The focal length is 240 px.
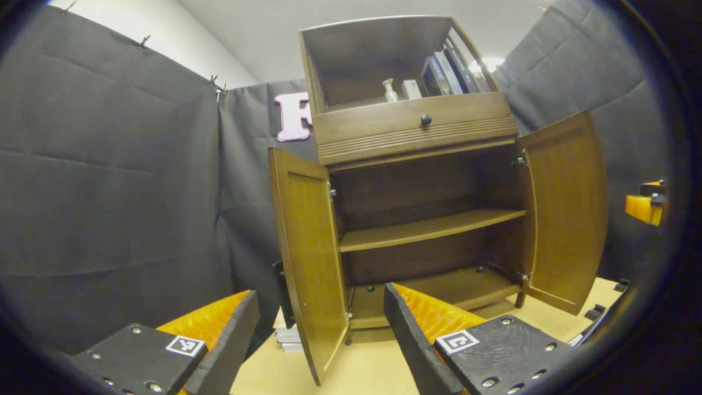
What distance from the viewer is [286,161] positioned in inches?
14.78

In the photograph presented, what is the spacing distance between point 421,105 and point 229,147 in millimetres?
1070

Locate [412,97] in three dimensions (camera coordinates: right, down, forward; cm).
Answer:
(26.6, -45.7, 86.4)

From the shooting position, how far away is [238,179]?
3.758 ft

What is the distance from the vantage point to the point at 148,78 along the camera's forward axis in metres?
0.63

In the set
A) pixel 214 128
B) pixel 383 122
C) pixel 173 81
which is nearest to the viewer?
pixel 383 122

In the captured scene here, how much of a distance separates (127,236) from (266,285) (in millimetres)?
760

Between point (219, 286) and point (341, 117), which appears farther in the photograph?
point (219, 286)

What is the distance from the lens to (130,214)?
0.54m

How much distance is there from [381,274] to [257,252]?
0.63 m

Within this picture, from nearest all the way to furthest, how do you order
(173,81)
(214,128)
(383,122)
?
(383,122) < (173,81) < (214,128)

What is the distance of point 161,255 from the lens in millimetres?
631

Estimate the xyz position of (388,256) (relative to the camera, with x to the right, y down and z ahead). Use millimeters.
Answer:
(156, 275, 930)

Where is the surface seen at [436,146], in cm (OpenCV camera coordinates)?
(22.2, -14.2, 56.0)

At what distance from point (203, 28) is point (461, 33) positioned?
2.30 metres

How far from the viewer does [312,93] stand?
0.65 m

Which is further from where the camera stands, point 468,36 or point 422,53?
point 422,53

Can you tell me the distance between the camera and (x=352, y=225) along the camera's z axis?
2.981 ft

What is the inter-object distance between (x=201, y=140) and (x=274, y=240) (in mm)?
715

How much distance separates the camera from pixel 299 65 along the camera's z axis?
2.46m

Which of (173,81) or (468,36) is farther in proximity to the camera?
(173,81)

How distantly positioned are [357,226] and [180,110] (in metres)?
1.06

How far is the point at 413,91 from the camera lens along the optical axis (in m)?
0.87
